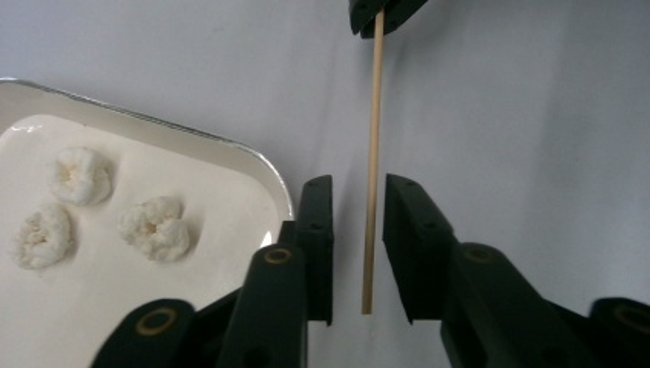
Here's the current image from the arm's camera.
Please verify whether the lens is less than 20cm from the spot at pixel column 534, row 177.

Yes

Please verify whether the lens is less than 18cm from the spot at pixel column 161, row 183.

Yes

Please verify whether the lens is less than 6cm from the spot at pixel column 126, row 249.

No

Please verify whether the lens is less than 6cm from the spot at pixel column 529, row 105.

No

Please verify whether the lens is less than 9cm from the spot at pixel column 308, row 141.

No

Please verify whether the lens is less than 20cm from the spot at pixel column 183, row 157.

Yes

